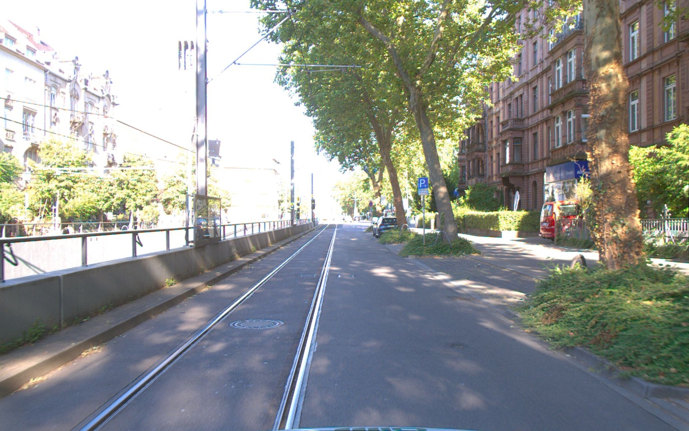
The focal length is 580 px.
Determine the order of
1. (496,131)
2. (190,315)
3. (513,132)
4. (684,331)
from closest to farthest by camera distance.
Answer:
(684,331)
(190,315)
(513,132)
(496,131)

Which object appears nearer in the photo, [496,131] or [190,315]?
[190,315]

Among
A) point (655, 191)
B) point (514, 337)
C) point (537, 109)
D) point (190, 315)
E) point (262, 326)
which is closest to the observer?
point (514, 337)

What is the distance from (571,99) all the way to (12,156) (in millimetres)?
46214

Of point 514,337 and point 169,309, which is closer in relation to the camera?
point 514,337

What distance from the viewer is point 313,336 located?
24.4 ft

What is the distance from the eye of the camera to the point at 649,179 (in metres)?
20.1

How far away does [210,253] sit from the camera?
15329mm

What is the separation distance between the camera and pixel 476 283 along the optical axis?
43.4 feet

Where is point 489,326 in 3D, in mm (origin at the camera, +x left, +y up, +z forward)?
(-2024, -1581, 8411)

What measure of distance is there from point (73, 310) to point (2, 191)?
53560mm

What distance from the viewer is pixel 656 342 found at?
18.5 feet

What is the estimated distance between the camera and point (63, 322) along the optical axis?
7.08m

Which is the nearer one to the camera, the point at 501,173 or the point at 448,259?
the point at 448,259

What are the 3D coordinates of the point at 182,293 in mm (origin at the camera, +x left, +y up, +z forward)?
(3047, -1405, 10531)

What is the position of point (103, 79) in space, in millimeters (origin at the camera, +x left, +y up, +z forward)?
(31805, 16238, 74793)

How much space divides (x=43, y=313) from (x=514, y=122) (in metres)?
47.9

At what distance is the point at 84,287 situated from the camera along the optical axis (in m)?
7.70

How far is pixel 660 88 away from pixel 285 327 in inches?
1104

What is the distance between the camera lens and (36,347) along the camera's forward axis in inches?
241

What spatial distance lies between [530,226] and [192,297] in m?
28.9

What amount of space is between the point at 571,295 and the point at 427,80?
1489 cm

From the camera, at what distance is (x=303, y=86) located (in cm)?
3659
